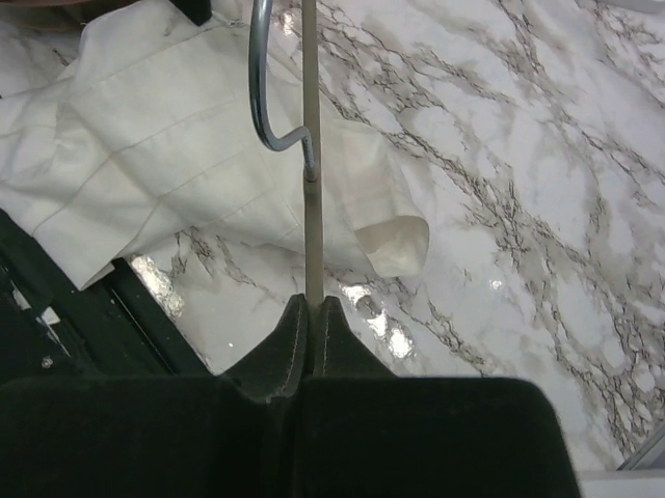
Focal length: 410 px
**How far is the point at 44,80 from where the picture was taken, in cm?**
approx. 39.7 centimetres

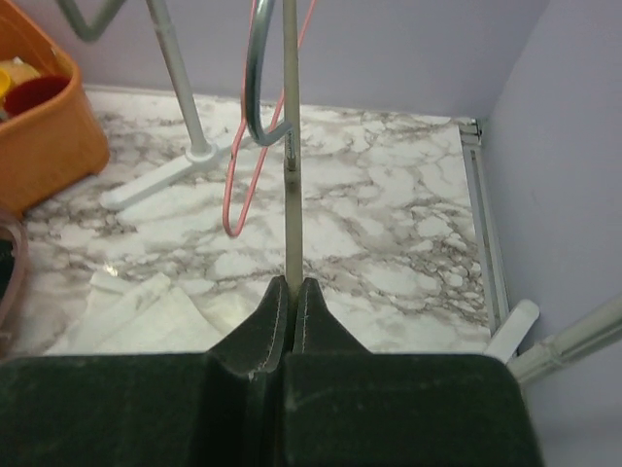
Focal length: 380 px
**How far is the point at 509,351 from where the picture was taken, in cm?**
approx. 51.2 centimetres

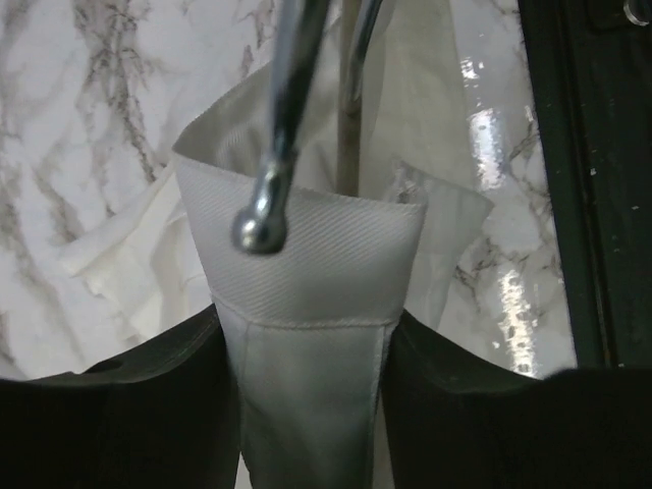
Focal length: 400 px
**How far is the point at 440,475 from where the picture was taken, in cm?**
approx. 6.4 centimetres

